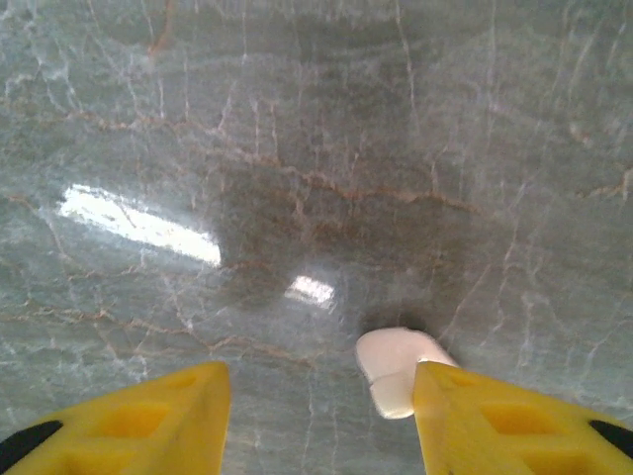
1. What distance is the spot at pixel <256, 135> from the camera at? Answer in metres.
0.089 metres, roughly.
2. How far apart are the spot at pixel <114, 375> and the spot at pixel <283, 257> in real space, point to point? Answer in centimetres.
I get 7.3 centimetres.
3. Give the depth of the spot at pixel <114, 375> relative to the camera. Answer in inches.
It's 4.9 inches away.
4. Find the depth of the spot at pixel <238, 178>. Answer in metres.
Close to 0.094 metres.
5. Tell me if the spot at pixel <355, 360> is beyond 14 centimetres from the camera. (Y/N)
N.
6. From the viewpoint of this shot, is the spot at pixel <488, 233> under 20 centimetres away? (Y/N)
Y.
